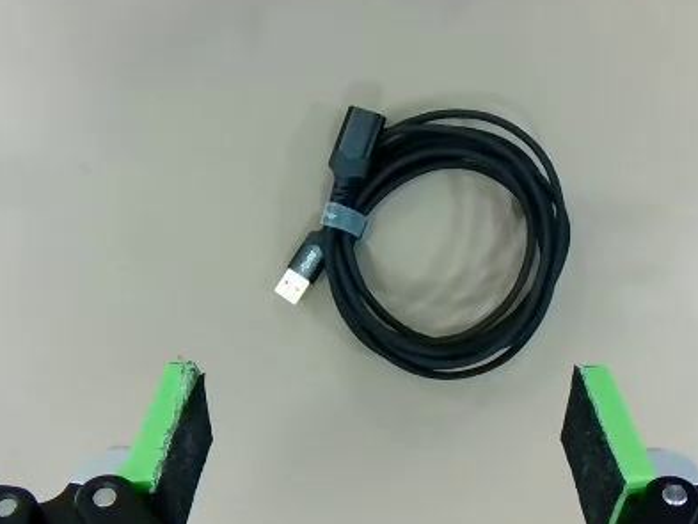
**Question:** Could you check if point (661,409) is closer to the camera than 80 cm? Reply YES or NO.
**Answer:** YES

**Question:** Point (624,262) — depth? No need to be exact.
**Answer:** 34 cm, roughly.

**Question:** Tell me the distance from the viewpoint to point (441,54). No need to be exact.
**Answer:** About 30 cm.

